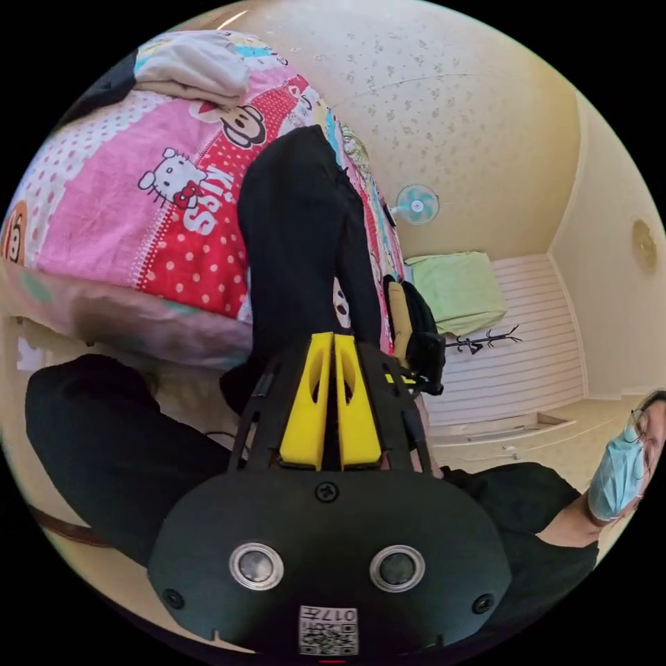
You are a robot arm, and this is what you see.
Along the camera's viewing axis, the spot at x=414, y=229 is 1773 mm out.
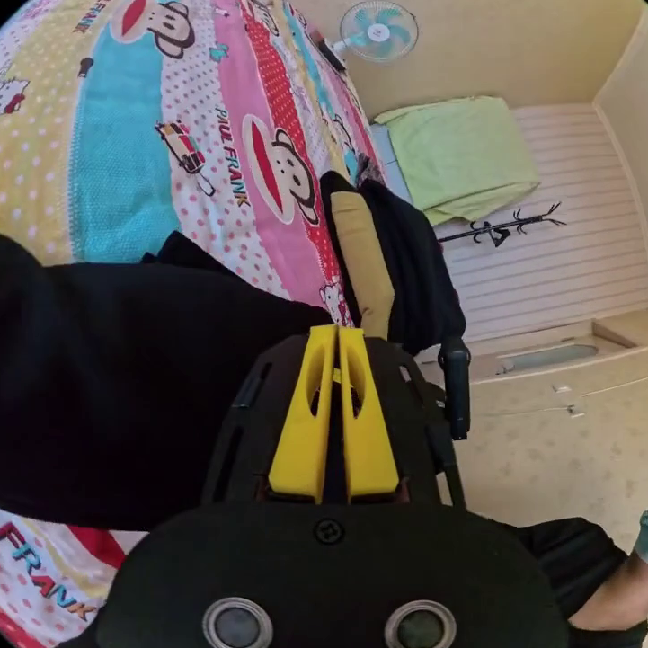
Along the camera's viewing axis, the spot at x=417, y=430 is 73 mm out.
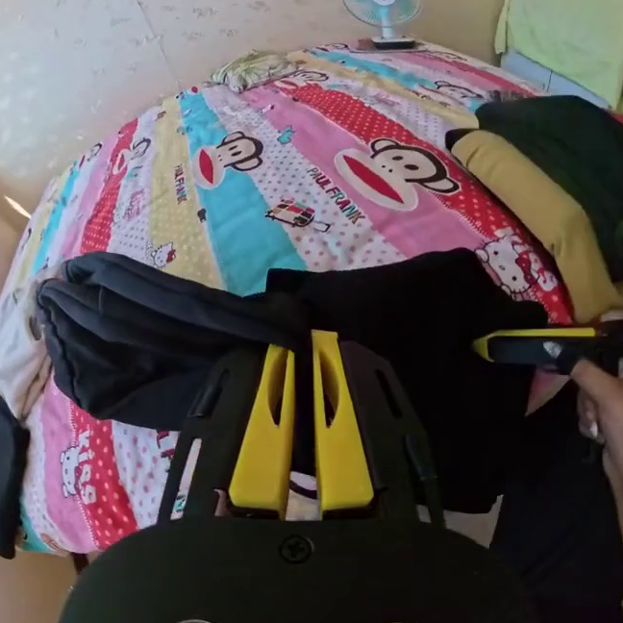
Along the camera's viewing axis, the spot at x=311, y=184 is 407 mm out.
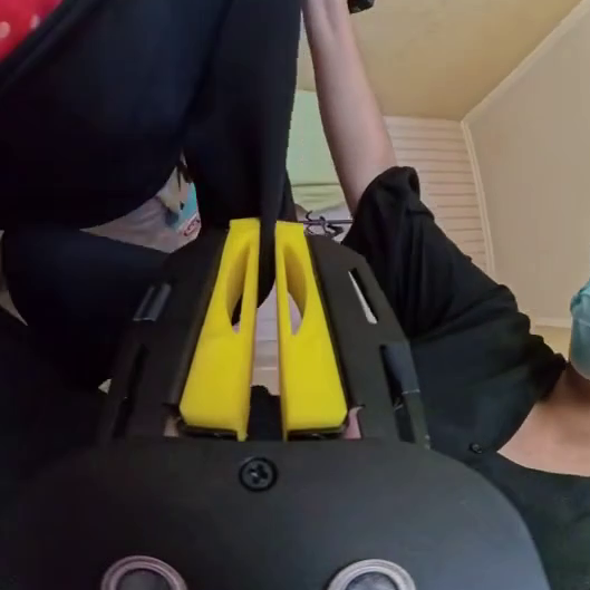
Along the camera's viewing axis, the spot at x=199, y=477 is 52 mm out.
